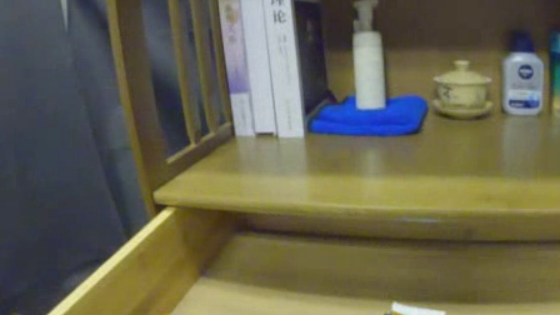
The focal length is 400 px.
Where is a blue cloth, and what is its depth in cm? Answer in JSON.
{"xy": [341, 119], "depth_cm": 50.2}
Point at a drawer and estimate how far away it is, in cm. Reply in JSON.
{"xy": [235, 269], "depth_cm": 42.1}
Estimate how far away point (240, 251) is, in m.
0.454
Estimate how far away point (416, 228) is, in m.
0.431
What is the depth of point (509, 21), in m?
0.500
